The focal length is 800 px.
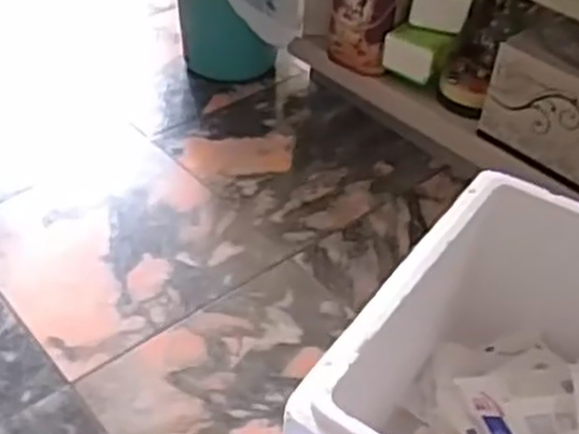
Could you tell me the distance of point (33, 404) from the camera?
3.384 feet

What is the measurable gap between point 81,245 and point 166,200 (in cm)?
16.6

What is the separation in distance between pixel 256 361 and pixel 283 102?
0.632m

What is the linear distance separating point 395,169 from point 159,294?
1.609 ft

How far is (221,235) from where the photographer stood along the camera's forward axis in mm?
1277

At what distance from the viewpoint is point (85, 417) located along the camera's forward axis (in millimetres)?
1027

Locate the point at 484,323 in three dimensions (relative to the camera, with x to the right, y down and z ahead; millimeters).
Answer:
(247, 135, 1042)

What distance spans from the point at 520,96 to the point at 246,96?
0.538m

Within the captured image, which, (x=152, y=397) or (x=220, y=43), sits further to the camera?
(x=220, y=43)

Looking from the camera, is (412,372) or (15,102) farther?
(15,102)

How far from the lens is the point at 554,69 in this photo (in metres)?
1.162

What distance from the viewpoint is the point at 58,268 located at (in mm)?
1202

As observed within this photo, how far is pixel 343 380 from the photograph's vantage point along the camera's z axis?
73.0 centimetres

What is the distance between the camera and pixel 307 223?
1296 mm

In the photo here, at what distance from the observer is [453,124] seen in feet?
4.459

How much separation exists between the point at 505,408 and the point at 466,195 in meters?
0.238

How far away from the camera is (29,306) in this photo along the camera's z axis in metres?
1.142

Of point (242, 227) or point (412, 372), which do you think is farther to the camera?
point (242, 227)

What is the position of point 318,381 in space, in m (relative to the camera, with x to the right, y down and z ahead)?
(0.025, 0.147, 0.726)

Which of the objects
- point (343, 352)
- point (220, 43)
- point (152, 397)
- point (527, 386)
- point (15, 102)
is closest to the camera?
point (343, 352)

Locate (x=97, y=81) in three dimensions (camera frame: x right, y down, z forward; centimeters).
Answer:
(-55.2, -38.9, 226.5)

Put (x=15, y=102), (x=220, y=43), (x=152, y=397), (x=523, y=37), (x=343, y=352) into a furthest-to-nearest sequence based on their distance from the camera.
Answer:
1. (x=15, y=102)
2. (x=220, y=43)
3. (x=523, y=37)
4. (x=152, y=397)
5. (x=343, y=352)

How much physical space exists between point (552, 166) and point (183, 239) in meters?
0.570
